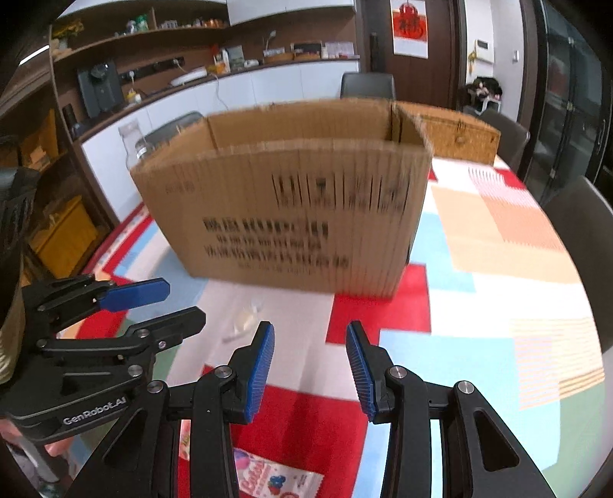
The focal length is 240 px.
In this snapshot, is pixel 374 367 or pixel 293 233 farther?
pixel 293 233

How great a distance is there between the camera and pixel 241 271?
22.6 centimetres

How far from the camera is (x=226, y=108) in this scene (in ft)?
4.338

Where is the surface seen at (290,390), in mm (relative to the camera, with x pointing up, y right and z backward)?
(-103, -16, -172)

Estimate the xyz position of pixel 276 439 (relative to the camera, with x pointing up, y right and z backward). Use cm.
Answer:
(-13.6, -2.6, -14.5)

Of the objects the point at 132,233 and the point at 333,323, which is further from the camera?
the point at 132,233

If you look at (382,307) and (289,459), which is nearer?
(289,459)

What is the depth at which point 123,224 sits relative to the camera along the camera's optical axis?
38.2cm

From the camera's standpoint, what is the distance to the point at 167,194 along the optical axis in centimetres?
16.2

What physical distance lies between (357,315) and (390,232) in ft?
0.303

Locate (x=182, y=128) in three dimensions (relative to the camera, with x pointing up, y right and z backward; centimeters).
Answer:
(55.1, -51.6, -74.1)

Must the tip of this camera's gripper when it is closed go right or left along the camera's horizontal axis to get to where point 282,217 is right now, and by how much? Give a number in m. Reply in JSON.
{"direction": "left", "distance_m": 0.020}

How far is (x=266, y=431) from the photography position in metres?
0.149

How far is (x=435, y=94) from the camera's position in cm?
161.6

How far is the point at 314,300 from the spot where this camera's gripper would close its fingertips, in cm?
9.8

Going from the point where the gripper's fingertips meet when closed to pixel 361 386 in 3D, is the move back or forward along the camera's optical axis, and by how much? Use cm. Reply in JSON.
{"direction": "back", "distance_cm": 4.6}

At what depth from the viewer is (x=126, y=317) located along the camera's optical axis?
230 mm

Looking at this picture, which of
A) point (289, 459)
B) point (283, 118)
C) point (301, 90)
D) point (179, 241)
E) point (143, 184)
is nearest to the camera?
point (289, 459)

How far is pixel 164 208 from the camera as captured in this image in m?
0.176

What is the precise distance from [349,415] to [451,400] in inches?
4.53

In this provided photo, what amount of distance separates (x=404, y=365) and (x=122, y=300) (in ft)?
0.744

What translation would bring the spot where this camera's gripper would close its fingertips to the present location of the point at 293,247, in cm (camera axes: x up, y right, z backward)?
(4.9, -1.4, -5.4)

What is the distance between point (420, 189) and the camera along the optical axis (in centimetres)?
12.3

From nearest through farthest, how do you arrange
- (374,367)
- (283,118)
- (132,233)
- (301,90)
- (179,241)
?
(374,367) < (179,241) < (283,118) < (132,233) < (301,90)

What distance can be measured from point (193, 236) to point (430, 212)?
30.3 centimetres

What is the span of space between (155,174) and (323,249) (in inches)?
5.81

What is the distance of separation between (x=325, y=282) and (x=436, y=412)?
157 millimetres
